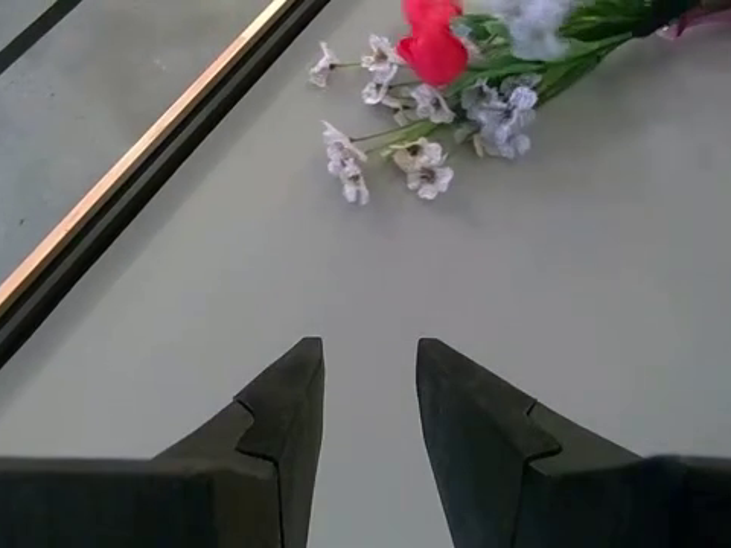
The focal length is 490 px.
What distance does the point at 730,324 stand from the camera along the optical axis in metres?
0.317

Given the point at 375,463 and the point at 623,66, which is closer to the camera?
the point at 375,463

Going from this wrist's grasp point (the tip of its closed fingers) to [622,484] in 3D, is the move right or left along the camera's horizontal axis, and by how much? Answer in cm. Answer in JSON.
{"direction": "right", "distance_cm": 2.1}

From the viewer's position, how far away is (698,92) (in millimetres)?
379

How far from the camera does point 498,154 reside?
14.07 inches

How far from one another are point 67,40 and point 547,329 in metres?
1.877

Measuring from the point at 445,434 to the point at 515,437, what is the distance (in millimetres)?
24

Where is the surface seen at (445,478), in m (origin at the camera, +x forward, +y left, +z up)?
(0.089, -0.014, -0.037)

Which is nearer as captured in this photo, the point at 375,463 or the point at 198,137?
the point at 375,463

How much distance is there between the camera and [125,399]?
0.292 metres

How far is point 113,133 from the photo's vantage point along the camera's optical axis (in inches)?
57.13

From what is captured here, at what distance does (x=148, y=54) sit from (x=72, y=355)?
1.571 metres

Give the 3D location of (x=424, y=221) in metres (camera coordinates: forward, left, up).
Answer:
(0.339, -0.039, 0.036)

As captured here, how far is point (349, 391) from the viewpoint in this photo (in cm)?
29.8

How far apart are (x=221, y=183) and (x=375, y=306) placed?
141 mm

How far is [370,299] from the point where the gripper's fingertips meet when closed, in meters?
0.209

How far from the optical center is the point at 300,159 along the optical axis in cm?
35.4

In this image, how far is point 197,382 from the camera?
11.69 inches

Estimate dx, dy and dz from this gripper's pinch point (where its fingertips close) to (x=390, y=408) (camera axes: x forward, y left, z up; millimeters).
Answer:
(185, -12, -60)

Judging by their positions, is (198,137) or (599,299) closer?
(599,299)

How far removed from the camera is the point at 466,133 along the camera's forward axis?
361mm

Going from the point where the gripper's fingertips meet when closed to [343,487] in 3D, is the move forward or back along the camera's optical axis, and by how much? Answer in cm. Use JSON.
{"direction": "forward", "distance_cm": 16.8}

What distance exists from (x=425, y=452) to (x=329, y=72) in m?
0.284

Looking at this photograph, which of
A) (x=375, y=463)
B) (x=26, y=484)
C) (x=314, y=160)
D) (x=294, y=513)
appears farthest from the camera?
(x=314, y=160)

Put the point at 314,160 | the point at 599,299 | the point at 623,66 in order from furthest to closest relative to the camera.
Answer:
the point at 623,66
the point at 314,160
the point at 599,299

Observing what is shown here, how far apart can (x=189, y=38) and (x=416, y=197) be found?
5.148ft

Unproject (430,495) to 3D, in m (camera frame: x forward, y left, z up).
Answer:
(0.278, -0.036, -0.124)
